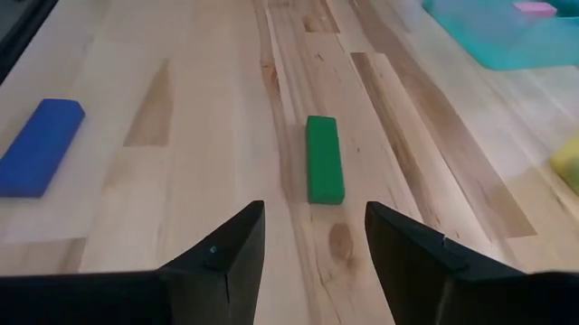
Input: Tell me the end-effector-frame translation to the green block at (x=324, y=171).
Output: 0.9 cm to the right, 2.3 cm down, 9.8 cm forward
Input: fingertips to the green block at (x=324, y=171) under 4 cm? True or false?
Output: false
